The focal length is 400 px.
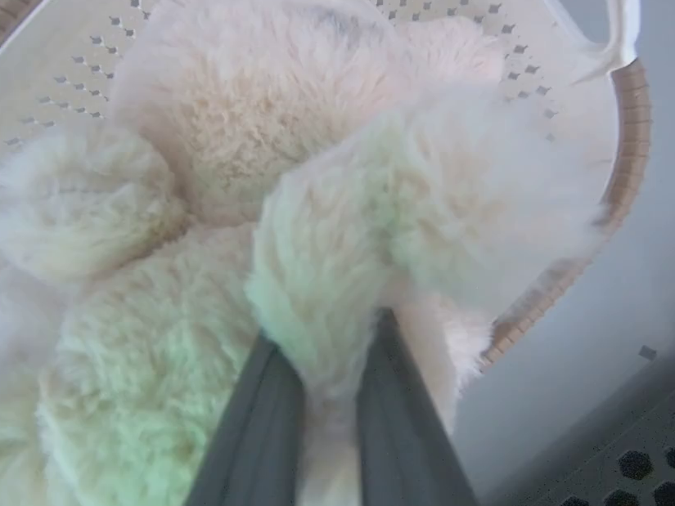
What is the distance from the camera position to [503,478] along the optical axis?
413 millimetres

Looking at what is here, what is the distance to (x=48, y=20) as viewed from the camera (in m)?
0.161

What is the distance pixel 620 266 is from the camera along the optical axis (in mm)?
367

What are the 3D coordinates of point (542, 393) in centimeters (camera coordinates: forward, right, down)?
(39.2, 19.8, 13.7)

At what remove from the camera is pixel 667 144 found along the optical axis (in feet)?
1.113

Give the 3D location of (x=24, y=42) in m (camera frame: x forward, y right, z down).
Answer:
(0.161, -0.135, -0.090)

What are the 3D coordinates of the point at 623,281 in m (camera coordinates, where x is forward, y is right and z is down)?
(0.371, 0.269, 0.028)

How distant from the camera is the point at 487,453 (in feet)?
1.324

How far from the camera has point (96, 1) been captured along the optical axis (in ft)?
0.565

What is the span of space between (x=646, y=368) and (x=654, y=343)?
27mm

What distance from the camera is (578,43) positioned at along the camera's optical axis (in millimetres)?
176

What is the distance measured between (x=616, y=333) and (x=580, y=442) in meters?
0.121

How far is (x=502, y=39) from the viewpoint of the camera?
0.207 m

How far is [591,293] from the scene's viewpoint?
1.217ft

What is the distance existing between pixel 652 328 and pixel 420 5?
0.376m
